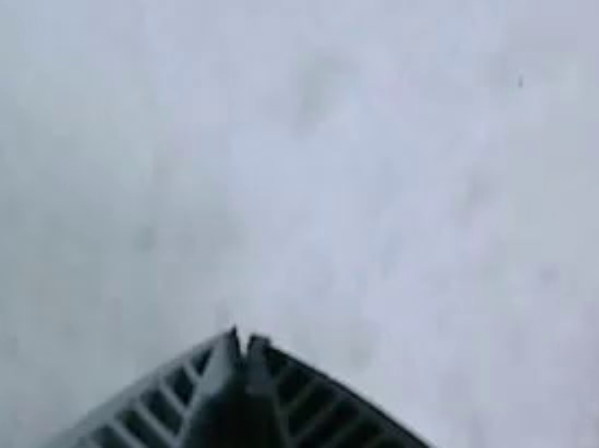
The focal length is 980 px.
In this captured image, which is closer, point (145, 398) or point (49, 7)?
point (145, 398)

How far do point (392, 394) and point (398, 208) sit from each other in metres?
0.029

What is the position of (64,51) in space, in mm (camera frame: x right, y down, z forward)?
(-38, -28, 158)

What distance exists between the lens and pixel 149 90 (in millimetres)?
157

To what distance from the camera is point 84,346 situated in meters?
0.155

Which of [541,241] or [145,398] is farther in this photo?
[541,241]

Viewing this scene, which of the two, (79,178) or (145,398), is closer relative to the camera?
(145,398)

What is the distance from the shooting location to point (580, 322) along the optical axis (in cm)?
15.5

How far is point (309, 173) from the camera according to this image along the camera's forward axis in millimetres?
156

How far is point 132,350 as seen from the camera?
0.155 metres

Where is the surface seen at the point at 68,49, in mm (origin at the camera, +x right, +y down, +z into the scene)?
(-37, -28, 158)

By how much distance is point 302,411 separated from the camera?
111 millimetres

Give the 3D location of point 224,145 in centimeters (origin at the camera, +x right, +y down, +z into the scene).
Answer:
(-1.2, -1.3, 15.7)

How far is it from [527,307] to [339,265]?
3.0 centimetres

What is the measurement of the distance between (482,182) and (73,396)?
7.2 cm

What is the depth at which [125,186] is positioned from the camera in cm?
15.6

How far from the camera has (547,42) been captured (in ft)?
0.518

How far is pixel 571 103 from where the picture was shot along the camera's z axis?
0.516ft

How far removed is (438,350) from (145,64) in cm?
6.5

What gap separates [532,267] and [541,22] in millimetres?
39
